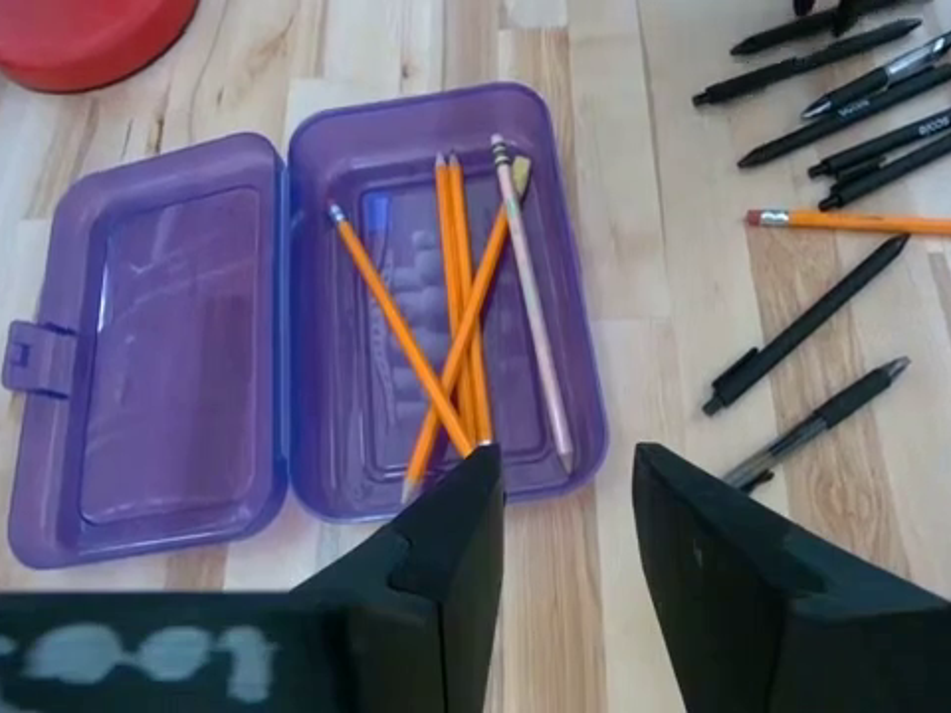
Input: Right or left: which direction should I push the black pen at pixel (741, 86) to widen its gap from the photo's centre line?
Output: right
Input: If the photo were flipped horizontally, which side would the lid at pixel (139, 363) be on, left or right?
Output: right
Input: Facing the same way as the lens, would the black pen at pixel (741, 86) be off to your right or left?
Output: right
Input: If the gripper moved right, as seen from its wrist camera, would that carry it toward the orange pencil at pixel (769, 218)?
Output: yes
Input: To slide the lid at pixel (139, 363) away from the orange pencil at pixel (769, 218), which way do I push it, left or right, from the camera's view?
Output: left
